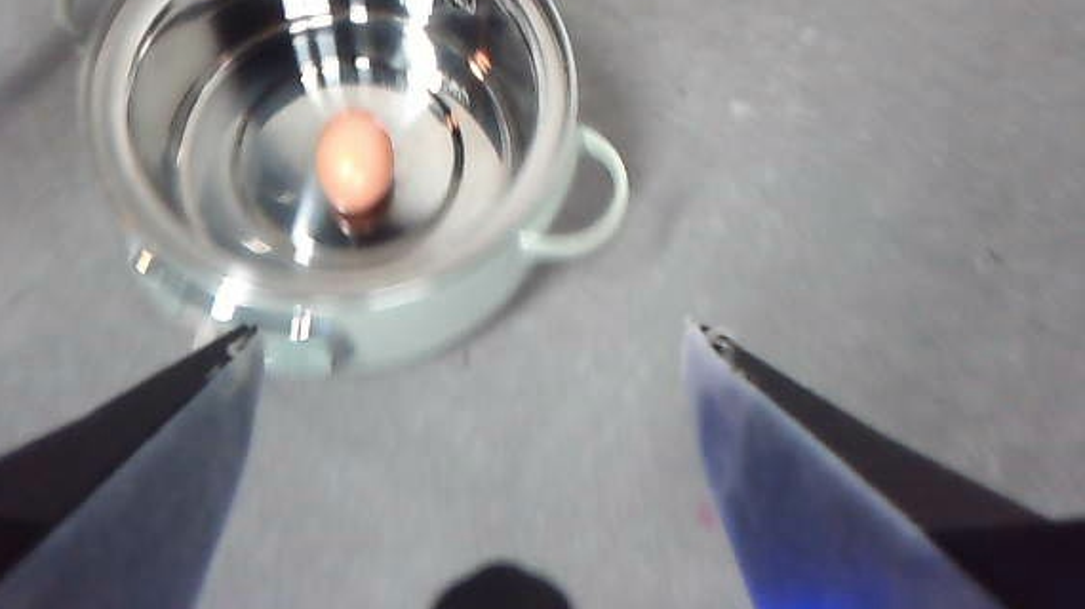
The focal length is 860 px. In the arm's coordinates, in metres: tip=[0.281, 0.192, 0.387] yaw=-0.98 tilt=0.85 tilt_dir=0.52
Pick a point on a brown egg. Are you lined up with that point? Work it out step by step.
Brown egg: at (355, 162)
Spot straight below the gripper: (422, 544)
Error right in the picture ≈ -0.047 m
Error up in the picture ≈ 0.177 m
Picture right, in the arm's axes = (cos(yaw), sin(yaw)) = (cos(-0.98), sin(-0.98)) = (0.557, -0.830)
Picture up, in the arm's axes = (-sin(yaw), cos(yaw)) = (0.830, 0.557)
Move = error right × picture right + error up × picture up = -0.047 × (0.557, -0.830) + 0.177 × (0.830, 0.557) = (0.121, 0.138) m
New position = tip + move = (0.281, 0.192) + (0.121, 0.138) = (0.402, 0.330) m
Length of the move = √(0.121² + 0.138²) = 0.184 m
Lined up (within 0.02 m)? 0.184 ≥ 0.02, so no
